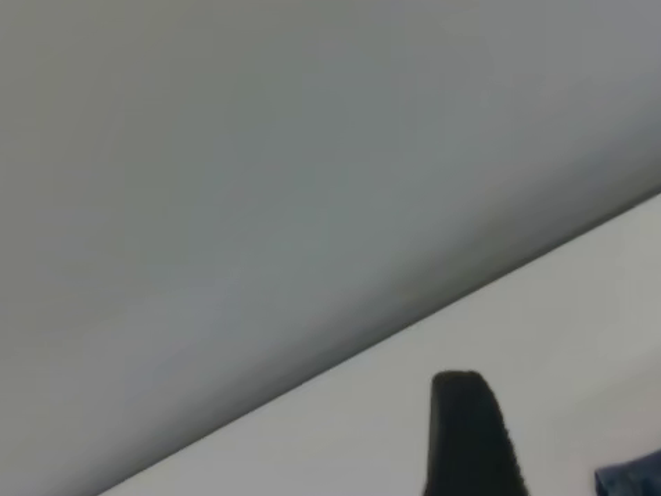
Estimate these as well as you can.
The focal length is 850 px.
### Please tell me the depth of the spot at pixel (651,311) as seen from the camera. Give it in millimetres. Roughly is fine. Just the number.
569

### Please tell me the depth of the spot at pixel (14,280) as seen from the camera. Give it in millimetres. Roughly is fine. Just the number.
530

### Please tell me the depth of the spot at pixel (96,205) as seen from the camera. Give it in millimetres. Roughly is fine. Just the number.
508

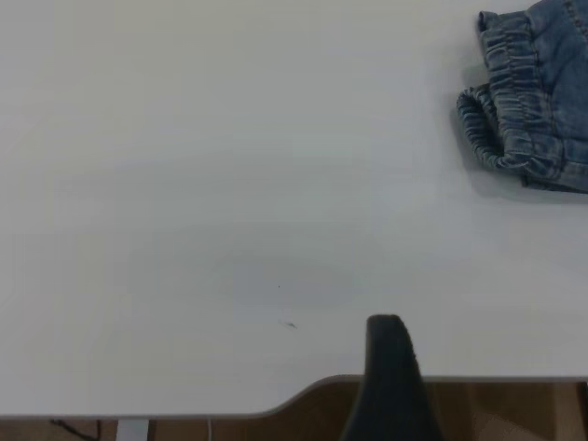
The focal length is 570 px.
### Please tell me the depth of the spot at pixel (305,250) as seen from the camera. Give it in millimetres. Roughly is fine. Just the number.
351

### Please tell me the depth of the spot at pixel (289,201) as seen from the camera. Give it in millimetres. Roughly is fine. Just the number.
366

### Please tell me the depth of the spot at pixel (316,200) as seen from the camera. Give it in millimetres. Roughly is fine. Just the number.
368

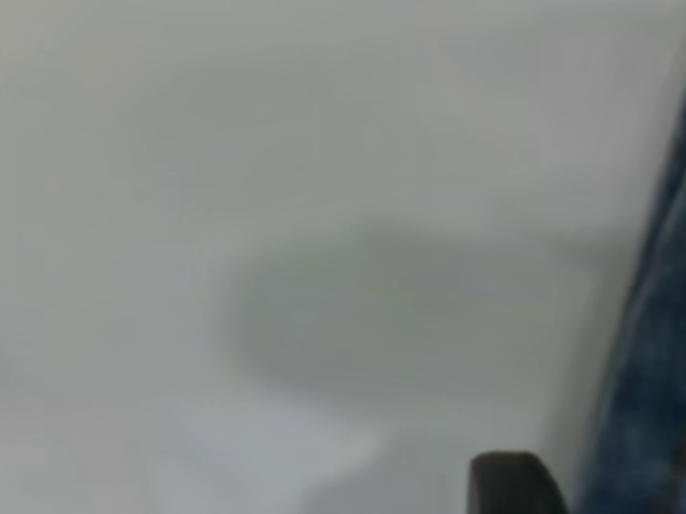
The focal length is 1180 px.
### Please tell me the depth of the spot at pixel (621,209) as seen from the camera. Give it in millimetres. Roughly is fine. Just the number.
182

### Please tell me the depth of the spot at pixel (124,192) as seen from the camera. Give it in millimetres. Roughly is fine. Just the number.
179

### Please tell me the depth of the spot at pixel (246,70) as seen from the camera. Give it in millimetres. Roughly is fine. Just the number.
184

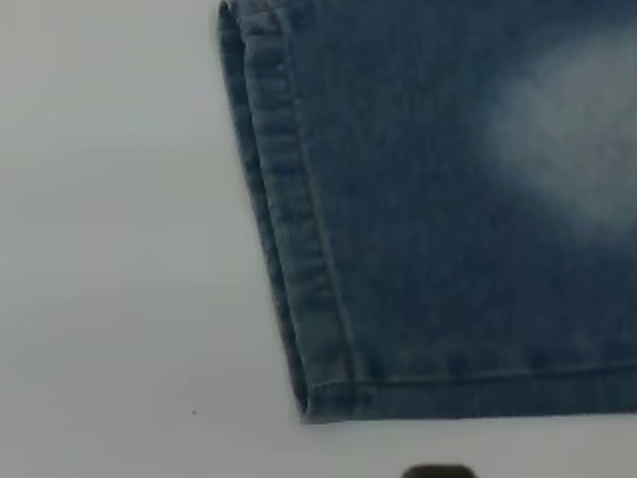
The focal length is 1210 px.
### Please tell me the depth of the spot at pixel (203,239) as seen from the camera. Give it in millimetres. Roughly is fine. Just the number.
362

### Please tell me the depth of the spot at pixel (52,330) as seen from the camera. Give it in millimetres. Roughly is fine. Just the number.
345

### Please tell me the depth of the spot at pixel (139,348) as seen from the camera. Give it in millimetres. Roughly is fine. Just the number.
345

